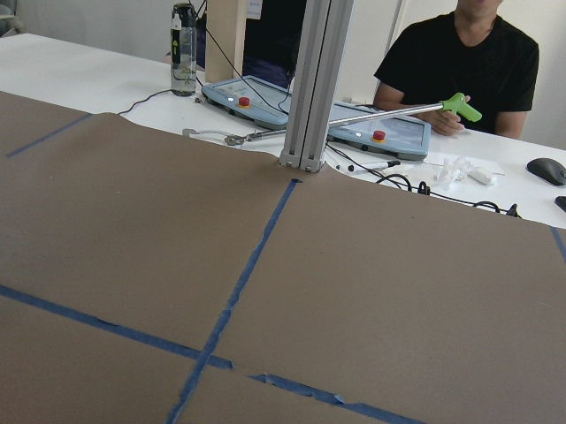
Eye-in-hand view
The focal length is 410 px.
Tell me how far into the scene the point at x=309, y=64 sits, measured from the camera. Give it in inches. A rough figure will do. Around 22 inches.
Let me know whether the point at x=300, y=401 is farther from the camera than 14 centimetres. yes
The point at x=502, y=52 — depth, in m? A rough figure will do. Roughly 1.29 metres.
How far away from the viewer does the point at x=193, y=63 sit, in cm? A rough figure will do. 113 centimetres from the camera.
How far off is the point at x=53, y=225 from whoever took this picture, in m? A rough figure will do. 0.48 metres from the camera.
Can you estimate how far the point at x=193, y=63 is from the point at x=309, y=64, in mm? They're about 664 millimetres apart.
